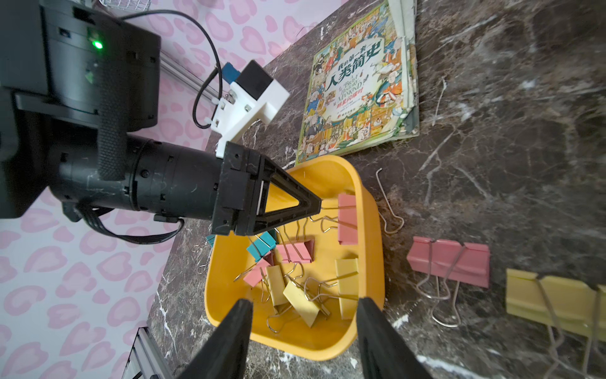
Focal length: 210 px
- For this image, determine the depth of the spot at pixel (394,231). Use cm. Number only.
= 21.0
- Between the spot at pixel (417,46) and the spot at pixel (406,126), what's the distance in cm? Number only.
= 11.3
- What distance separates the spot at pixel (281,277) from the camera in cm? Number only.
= 28.1
